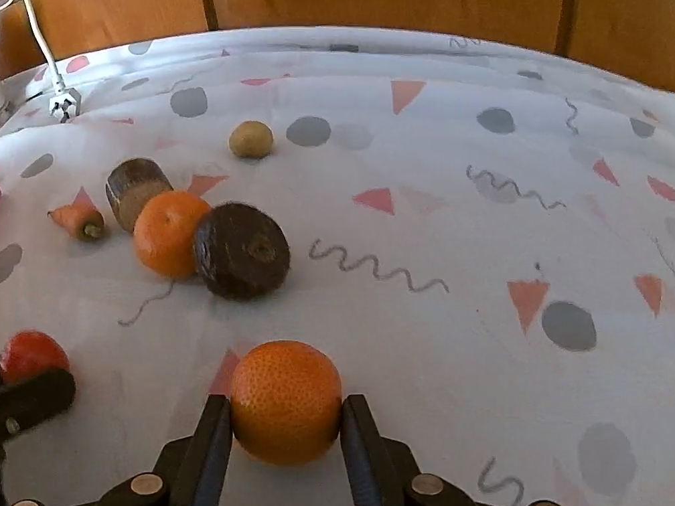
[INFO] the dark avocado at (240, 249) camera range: 16.2 cm.
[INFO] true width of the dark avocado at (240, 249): 4.0 cm.
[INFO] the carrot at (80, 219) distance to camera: 20.0 cm.
